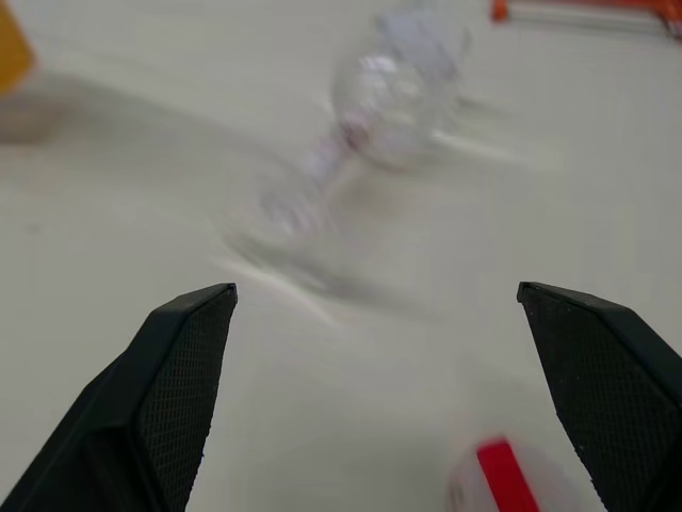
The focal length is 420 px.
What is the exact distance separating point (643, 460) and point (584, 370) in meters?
0.017

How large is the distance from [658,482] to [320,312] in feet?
0.455

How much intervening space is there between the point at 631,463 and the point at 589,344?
0.020m

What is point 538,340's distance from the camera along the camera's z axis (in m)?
0.096

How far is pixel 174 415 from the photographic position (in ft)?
0.221

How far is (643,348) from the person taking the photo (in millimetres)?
67

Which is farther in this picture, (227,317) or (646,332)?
(227,317)

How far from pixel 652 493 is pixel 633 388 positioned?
0.015 metres

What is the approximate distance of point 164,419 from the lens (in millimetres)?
64

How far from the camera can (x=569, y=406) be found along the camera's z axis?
8.3 cm

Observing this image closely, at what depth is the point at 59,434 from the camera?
5.7 cm

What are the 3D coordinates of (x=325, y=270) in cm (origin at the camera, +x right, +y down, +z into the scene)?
(-0.4, 0.6, 20.0)

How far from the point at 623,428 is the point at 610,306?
2.1cm

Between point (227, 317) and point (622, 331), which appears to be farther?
point (227, 317)

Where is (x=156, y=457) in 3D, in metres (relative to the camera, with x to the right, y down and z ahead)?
(-0.026, 0.030, 0.062)

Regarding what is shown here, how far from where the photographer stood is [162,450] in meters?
0.064

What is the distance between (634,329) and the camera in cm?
7.1

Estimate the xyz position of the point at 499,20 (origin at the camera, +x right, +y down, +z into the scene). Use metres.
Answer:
(0.149, -0.214, 0.376)

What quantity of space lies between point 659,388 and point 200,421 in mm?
76

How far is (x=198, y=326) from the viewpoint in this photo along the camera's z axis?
7.9 cm
